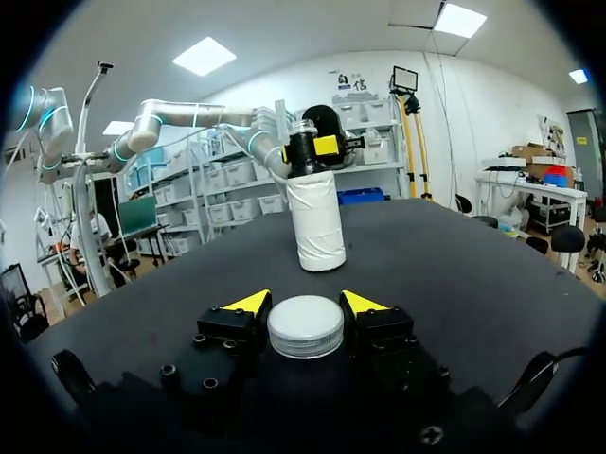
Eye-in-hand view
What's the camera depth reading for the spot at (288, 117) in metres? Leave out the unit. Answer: 1.96
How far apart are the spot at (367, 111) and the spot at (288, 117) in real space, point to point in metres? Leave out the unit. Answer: 0.85
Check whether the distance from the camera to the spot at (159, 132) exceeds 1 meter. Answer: No.
